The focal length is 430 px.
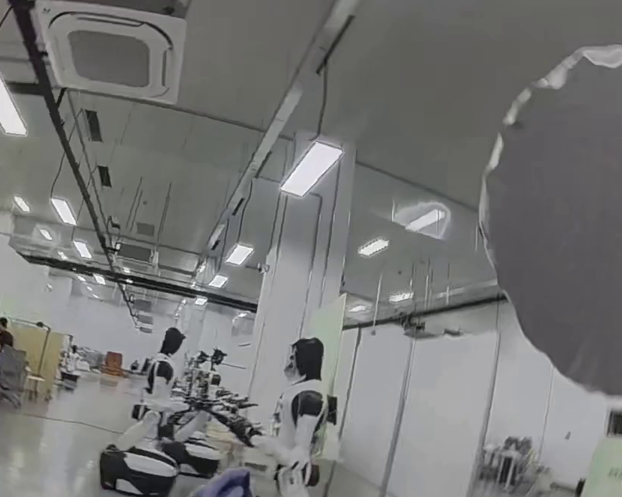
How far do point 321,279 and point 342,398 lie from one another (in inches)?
98.49

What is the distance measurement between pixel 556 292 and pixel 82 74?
339.0 centimetres

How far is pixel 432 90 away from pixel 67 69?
4462 millimetres

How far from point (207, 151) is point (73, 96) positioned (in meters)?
2.579

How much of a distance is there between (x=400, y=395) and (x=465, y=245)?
21.129 ft

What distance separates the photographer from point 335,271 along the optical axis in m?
6.679

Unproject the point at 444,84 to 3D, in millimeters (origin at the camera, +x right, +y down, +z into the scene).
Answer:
(1827, -2177, 5377)

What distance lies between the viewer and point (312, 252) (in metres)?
6.697

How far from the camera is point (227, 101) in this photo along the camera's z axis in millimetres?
6379

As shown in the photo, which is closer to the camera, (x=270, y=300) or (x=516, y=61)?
(x=516, y=61)

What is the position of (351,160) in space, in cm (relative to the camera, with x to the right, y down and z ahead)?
(72.6, -150.4, 730.9)

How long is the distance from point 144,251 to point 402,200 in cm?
538.3

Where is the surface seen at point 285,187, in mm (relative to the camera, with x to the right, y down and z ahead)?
(-287, -718, 5020)

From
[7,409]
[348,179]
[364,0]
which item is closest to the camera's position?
[364,0]

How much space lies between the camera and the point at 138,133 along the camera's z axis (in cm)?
718.0

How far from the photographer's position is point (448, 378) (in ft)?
9.381

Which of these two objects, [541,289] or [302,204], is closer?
[541,289]

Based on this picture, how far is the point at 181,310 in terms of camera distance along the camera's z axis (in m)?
8.317

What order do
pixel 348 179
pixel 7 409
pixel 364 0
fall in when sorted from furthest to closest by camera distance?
pixel 348 179
pixel 7 409
pixel 364 0

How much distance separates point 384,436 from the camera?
11.025ft

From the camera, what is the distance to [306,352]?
257.4cm

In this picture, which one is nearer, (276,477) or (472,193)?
(276,477)

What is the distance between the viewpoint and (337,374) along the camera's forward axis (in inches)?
182.42
